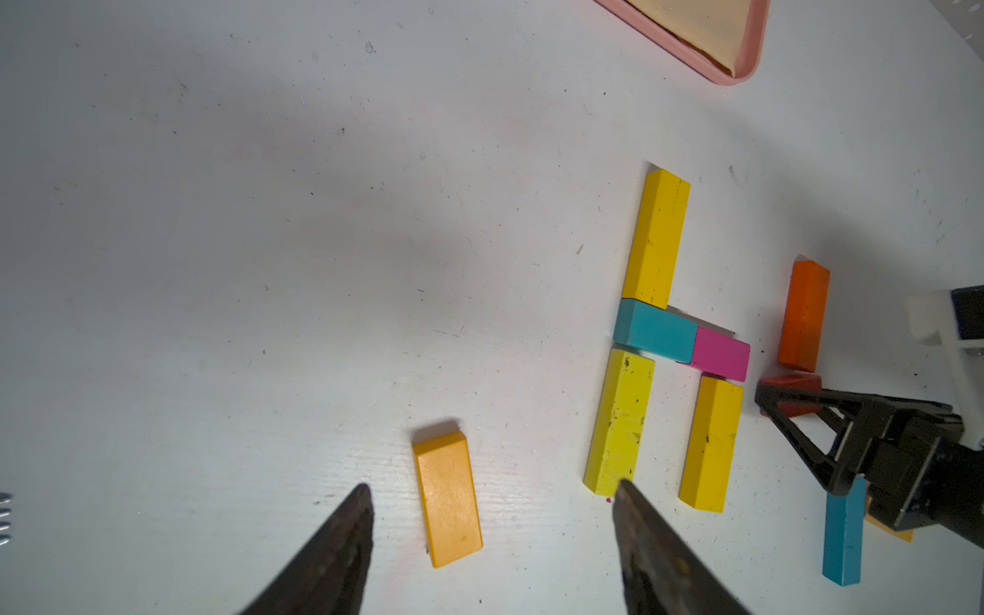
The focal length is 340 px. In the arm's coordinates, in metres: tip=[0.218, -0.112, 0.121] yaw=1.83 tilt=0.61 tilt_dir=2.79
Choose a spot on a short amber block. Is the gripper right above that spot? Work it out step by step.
Short amber block: pixel (449, 497)
Going straight down, the gripper lands at: (420, 402)
Offset right in the image ~ 0.012 m
Offset up in the image ~ -0.047 m
Image right, in the arm's axes = (cos(yaw), sin(yaw)) = (cos(1.83), sin(1.83)) = (-0.256, 0.967)
Image up, in the arm's axes = (-sin(yaw), cos(yaw)) = (-0.967, -0.256)
Move = offset right * image right + offset up * image up = 0.012 * (-0.256, 0.967) + (-0.047) * (-0.967, -0.256) = (0.042, 0.024) m
New position = tip + move = (0.218, -0.112) + (0.042, 0.024) = (0.260, -0.088) m
Distance to move = sqrt(0.042**2 + 0.024**2) = 0.048 m
Lined up (within 0.02 m)? 0.048 >= 0.02, so no
